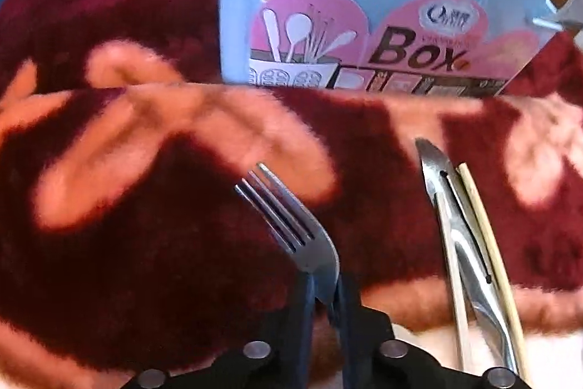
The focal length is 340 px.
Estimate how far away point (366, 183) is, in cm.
15.1
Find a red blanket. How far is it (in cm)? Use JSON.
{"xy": [87, 244], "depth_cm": 11.2}
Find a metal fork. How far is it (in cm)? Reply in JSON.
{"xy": [297, 231], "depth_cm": 12.9}
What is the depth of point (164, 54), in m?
0.18
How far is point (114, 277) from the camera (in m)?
0.11
